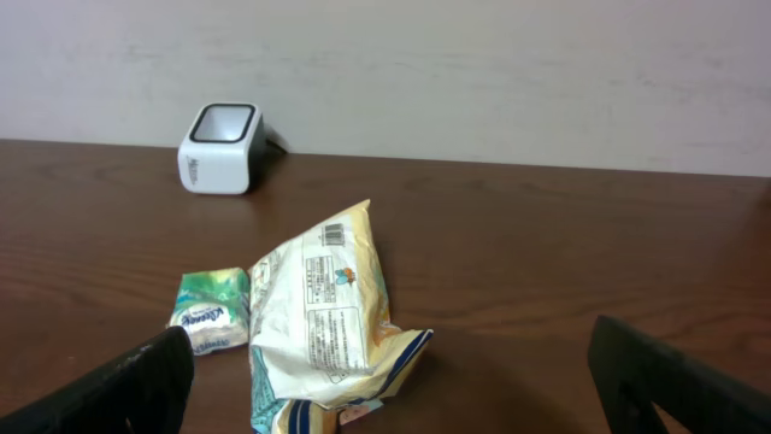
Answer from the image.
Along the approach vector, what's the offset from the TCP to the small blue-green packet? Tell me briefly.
Approximately 0.149 m.
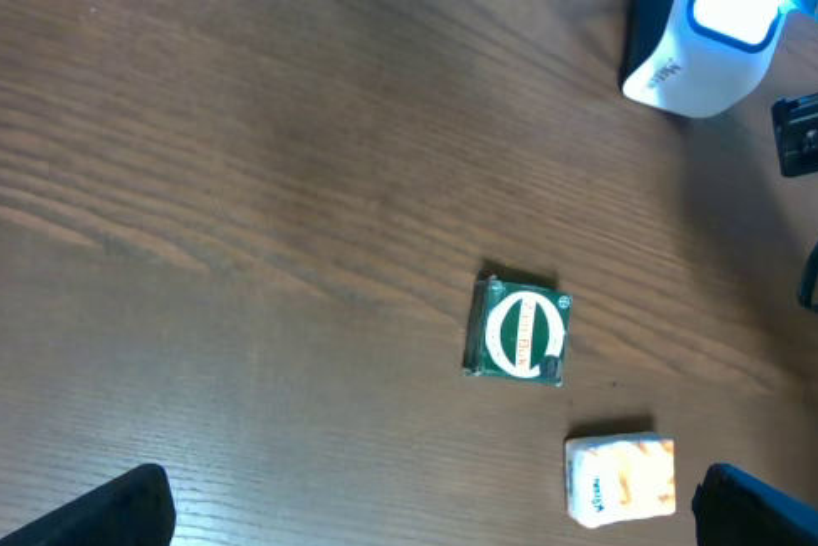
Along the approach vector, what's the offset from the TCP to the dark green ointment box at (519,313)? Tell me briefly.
Approximately 0.250 m.
